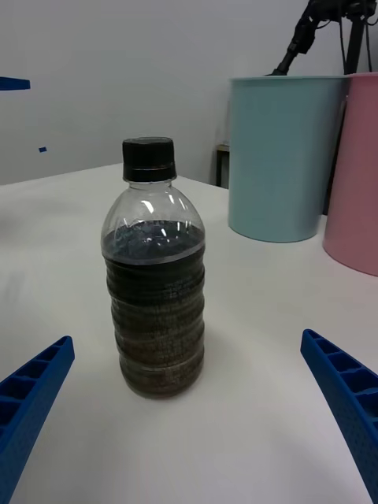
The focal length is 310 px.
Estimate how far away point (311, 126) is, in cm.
38.9
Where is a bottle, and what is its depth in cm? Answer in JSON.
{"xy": [153, 272], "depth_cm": 18.0}
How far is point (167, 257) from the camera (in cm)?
17.9
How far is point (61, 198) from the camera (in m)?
0.68
